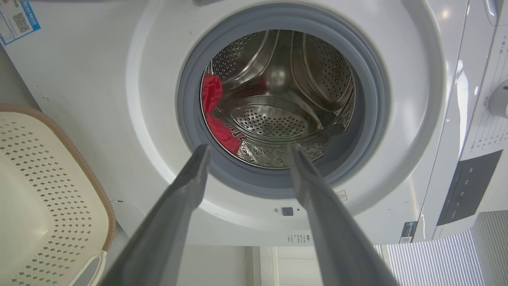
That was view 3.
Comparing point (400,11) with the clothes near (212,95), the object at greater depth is the clothes near (212,95).
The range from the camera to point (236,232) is 45 centimetres.
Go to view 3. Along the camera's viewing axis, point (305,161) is 9 centimetres out.
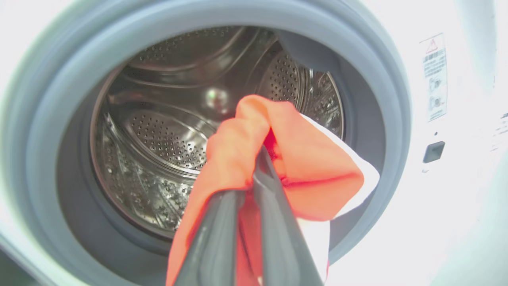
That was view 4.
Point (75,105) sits 12 centimetres from the camera.
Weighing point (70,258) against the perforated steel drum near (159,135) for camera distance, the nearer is point (70,258).
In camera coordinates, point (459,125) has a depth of 19 centimetres.
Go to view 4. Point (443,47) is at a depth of 15 centimetres.
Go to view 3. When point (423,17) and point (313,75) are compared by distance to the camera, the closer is point (423,17).
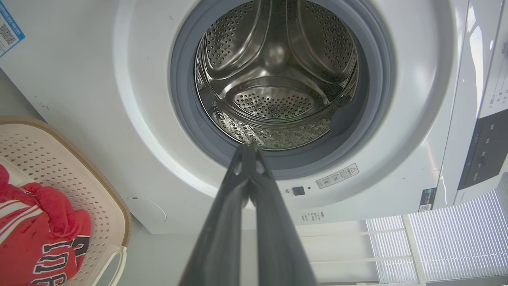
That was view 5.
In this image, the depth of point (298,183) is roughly 41 centimetres.
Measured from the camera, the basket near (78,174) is 35 centimetres away.
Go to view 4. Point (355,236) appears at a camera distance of 24 centimetres.
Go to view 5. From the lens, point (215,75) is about 70 centimetres away.
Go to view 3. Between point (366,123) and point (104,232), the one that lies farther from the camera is point (104,232).
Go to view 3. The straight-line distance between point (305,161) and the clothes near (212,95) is 47 centimetres.
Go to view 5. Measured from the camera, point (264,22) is 58 centimetres away.
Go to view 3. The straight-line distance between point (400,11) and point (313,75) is 40 centimetres.
